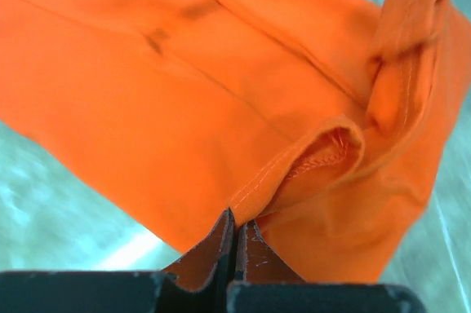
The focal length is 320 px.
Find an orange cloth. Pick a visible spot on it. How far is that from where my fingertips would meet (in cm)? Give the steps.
Where the fingertips would meet: pixel (240, 220), depth: about 14.9 cm
Orange cloth: pixel (296, 106), depth: about 23.0 cm
Forward = object depth - fingertip depth = 23.0 - 14.9 = 8.1 cm
Right of the fingertips: about 3.8 cm
Down from the fingertips: about -7.2 cm
Total distance = sqrt(forward^2 + right^2 + down^2) = sqrt(8.1^2 + 3.8^2 + (-7.2)^2) = 11.5 cm
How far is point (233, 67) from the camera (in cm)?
23.0
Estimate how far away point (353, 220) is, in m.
0.191
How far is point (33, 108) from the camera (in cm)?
20.8
